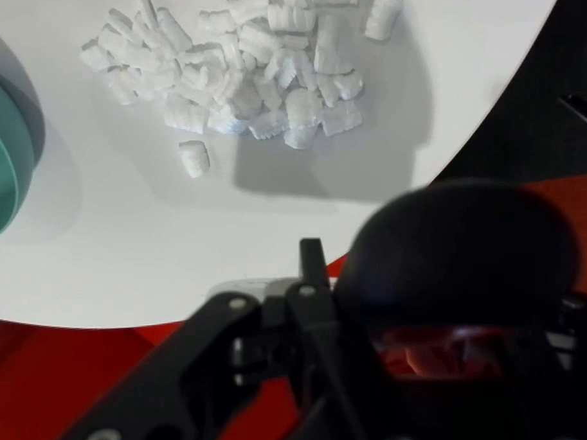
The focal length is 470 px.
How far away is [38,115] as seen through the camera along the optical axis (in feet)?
1.268

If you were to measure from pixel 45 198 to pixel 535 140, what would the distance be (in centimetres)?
112.2

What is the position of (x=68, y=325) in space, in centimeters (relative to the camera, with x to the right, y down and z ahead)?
(-25.5, 12.0, 52.8)

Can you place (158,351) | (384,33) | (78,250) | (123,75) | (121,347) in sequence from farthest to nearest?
(121,347)
(78,250)
(123,75)
(384,33)
(158,351)

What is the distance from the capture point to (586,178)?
122.7 centimetres

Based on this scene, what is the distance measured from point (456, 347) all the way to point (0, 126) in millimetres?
346

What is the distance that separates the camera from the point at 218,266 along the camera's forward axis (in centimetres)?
46.4

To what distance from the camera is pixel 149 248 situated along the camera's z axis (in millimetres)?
457

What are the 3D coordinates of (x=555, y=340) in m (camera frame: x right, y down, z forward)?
(0.064, 0.030, 0.118)

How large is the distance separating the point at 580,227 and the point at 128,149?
1299 mm

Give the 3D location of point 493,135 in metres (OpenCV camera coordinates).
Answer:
(0.491, -0.207, 1.172)

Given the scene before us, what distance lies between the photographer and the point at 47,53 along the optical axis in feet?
1.169

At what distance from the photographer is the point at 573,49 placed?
1.051 metres

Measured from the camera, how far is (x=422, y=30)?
0.330m

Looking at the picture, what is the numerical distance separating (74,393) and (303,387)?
0.817 meters

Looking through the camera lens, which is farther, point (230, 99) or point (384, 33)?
point (230, 99)

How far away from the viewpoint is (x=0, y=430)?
69.6cm

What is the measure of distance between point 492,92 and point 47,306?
0.486 meters

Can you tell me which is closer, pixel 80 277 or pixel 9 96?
pixel 9 96

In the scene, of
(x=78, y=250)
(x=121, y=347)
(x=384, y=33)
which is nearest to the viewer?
(x=384, y=33)

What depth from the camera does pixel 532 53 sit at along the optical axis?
41.73 inches

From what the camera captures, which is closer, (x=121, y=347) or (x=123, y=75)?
(x=123, y=75)

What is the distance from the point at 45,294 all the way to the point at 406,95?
0.420 metres
